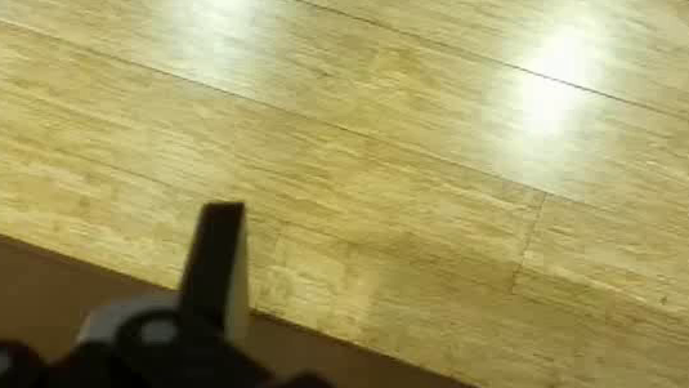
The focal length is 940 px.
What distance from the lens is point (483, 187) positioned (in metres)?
1.216

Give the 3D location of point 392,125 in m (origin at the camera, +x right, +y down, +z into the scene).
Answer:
(0.060, -0.088, 1.204)

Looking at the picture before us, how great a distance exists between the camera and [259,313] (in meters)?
1.270

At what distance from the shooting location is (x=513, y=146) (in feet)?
3.940

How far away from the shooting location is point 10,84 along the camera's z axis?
1221mm

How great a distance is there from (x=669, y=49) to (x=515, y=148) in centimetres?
22.1

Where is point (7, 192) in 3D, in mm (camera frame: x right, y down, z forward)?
(-453, -2, 1258)

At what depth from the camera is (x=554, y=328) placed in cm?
125.5

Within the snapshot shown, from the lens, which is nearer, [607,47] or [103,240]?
[607,47]

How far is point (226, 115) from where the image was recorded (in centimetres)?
121.4

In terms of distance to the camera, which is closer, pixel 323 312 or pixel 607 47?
pixel 607 47

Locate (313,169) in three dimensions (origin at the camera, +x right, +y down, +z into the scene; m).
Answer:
(-0.041, -0.032, 1.225)

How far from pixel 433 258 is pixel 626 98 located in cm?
31.7

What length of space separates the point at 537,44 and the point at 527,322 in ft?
1.196

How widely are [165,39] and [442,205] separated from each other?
16.34 inches

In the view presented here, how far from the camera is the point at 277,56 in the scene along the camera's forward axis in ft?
3.907

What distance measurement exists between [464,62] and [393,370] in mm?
406

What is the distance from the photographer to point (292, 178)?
123.0 cm

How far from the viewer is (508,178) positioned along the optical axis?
1.212m

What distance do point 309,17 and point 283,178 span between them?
212 millimetres
